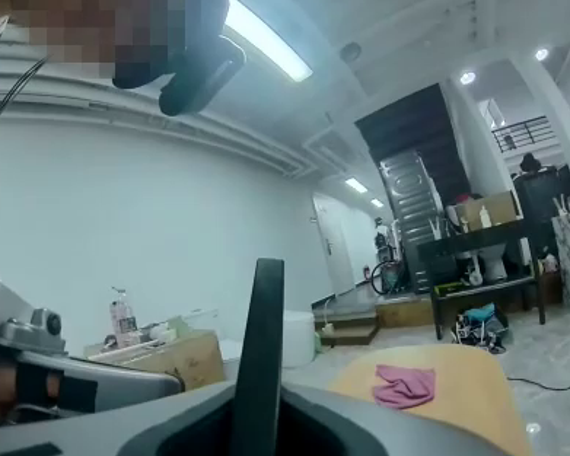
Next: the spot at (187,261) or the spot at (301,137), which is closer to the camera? spot at (187,261)
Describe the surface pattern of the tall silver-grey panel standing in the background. It has a raised, embossed pattern of panels and ridges.
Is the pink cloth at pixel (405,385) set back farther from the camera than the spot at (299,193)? no
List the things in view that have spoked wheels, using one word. Bicycle
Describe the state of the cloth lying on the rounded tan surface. It is loosely crumpled and partly folded over itself.
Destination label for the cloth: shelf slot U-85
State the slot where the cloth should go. The cloth should go in slot U-85.
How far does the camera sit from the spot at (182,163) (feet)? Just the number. 7.1
